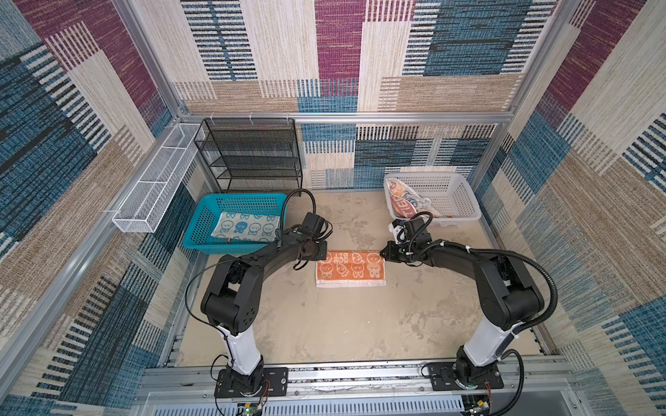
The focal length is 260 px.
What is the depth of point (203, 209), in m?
1.051
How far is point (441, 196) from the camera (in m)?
1.193
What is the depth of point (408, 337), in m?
0.828
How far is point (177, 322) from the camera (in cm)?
91.3
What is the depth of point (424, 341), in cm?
81.8
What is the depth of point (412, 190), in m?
1.176
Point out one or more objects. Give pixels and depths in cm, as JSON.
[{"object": "blue and cream towel", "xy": [236, 225], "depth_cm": 108.8}, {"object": "black wire shelf rack", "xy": [244, 155], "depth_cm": 111.5}, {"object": "white wire mesh tray", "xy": [168, 166], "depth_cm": 83.0}, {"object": "aluminium frame post", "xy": [477, 180], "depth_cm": 120.3}]
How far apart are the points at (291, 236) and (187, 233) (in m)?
0.511
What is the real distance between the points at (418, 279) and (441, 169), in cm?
53.3
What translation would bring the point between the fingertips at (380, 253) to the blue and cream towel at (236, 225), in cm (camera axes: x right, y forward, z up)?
-57.8, 12.2, 9.7
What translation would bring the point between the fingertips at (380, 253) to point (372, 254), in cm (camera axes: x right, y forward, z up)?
-3.2, 0.1, -0.3
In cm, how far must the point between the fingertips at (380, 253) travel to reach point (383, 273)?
7.2
